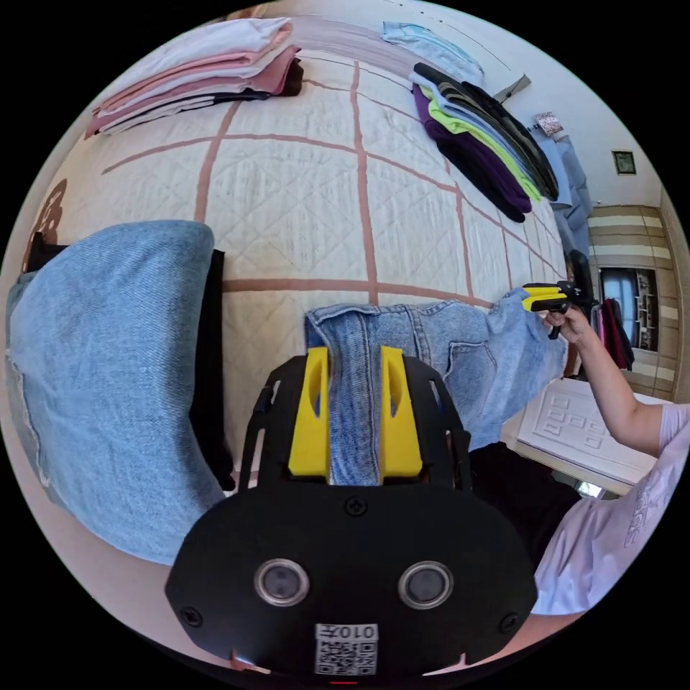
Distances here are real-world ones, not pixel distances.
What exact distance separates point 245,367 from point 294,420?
125 millimetres

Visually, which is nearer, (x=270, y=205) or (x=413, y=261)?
(x=270, y=205)

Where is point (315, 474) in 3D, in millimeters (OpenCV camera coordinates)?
(-11, 42, 62)

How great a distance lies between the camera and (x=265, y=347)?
184 mm

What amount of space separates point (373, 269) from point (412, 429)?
197 mm

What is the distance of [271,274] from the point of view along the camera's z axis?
0.181 m

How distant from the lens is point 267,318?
182 millimetres

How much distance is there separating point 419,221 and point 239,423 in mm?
341

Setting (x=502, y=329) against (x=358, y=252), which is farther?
(x=502, y=329)

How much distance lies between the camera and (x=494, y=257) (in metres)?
0.327

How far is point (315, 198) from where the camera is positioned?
180 millimetres

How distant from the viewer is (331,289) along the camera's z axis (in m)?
0.207

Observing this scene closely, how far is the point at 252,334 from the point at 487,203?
1.749 ft

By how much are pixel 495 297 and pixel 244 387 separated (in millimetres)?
450

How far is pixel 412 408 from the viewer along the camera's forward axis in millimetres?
83

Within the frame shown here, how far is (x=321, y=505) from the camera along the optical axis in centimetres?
4.6

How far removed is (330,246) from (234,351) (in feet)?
0.481

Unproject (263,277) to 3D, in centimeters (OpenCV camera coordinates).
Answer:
(-8.0, -7.2, 17.8)

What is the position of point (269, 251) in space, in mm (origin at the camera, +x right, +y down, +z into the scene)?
(-76, -98, 174)

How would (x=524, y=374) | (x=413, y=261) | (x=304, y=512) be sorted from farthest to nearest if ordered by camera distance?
(x=524, y=374), (x=413, y=261), (x=304, y=512)

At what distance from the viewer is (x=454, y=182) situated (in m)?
0.267

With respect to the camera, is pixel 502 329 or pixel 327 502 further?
pixel 502 329

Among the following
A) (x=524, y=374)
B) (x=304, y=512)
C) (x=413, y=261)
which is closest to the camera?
(x=304, y=512)
